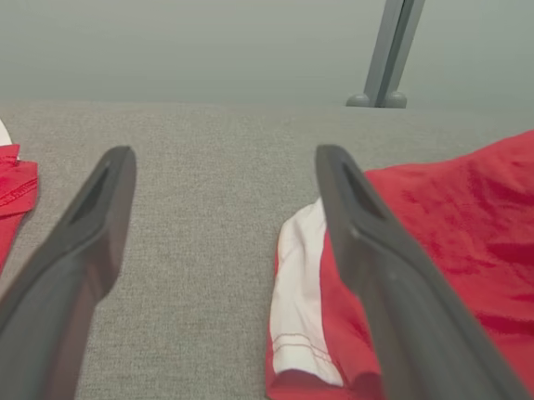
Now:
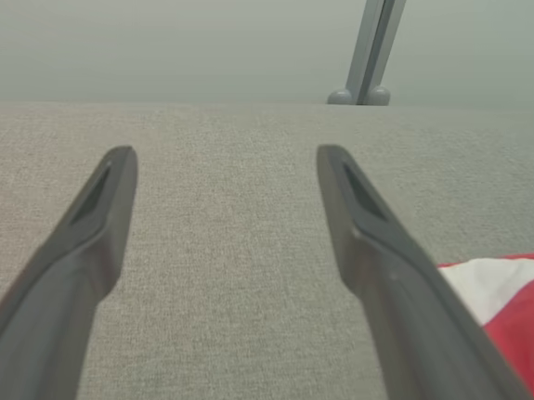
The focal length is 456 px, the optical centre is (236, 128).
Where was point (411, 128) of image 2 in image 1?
[423, 128]
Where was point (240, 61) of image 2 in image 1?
[263, 66]
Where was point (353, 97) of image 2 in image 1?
[371, 101]
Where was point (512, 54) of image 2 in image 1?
[526, 61]
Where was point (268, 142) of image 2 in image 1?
[291, 138]
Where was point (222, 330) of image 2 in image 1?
[253, 291]
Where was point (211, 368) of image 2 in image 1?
[244, 320]
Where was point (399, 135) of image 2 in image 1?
[411, 134]
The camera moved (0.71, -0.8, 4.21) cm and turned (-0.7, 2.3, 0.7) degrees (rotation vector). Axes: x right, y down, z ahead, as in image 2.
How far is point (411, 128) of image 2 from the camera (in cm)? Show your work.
Match in image 1: (423, 128)
Lens distortion: small
With the camera's turn undone = (423, 128) rotated by (0.7, -2.3, -0.7) degrees = (402, 120)
Shift in x = 402 - 411 = -9 px, too small to triangulate
Depth by eye ~ 41.2 cm
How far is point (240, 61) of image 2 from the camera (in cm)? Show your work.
Match in image 1: (263, 66)
Lens distortion: small
With the camera's turn undone = (263, 66) rotated by (0.7, -2.3, -0.7) degrees = (244, 60)
Shift in x = 244 - 240 = 4 px, too small to triangulate
Depth by eye ~ 70.4 cm
